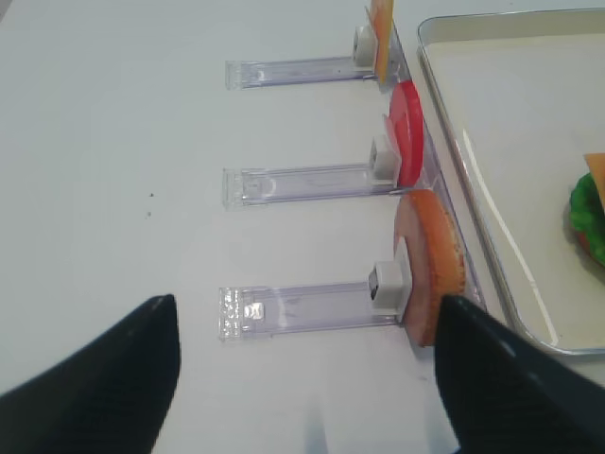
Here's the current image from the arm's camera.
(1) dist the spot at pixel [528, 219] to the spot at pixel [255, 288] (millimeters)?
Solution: 219 millimetres.
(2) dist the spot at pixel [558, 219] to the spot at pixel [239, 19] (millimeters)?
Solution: 419 millimetres.
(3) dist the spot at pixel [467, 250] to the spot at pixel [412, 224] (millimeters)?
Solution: 92 millimetres.
